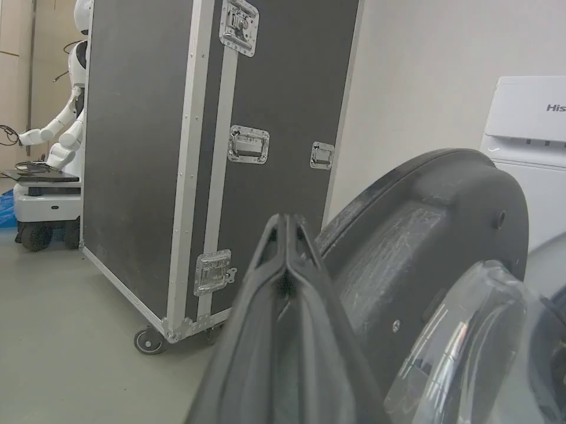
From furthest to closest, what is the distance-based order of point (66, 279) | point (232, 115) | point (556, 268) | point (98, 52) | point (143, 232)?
point (66, 279) → point (98, 52) → point (143, 232) → point (232, 115) → point (556, 268)

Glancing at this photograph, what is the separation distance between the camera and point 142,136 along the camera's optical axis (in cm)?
85.1

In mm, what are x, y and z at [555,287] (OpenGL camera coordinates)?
(391, -108, -390)

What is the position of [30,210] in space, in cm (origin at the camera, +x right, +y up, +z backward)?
(-138.5, 0.8, -156.4)

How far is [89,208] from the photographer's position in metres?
1.232

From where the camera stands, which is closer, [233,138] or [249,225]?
[233,138]

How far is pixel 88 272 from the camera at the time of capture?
1.480 metres

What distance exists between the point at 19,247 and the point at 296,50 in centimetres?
189.5

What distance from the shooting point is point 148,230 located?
864mm

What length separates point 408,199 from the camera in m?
0.173

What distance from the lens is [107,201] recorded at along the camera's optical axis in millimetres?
1083

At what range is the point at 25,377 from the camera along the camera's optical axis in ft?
2.624

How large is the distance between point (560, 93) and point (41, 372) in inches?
52.49

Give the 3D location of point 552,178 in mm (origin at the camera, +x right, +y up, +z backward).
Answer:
(373, 46, -375)

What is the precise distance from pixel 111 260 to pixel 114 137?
0.455 meters

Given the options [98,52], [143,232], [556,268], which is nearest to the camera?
[556,268]

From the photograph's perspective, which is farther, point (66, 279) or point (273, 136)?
point (66, 279)

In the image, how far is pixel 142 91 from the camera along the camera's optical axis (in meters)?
0.839

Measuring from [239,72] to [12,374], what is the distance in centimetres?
106.3

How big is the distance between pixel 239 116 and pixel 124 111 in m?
0.432

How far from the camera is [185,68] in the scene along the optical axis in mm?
687

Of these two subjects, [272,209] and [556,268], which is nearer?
[556,268]

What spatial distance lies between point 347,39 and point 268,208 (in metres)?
0.706
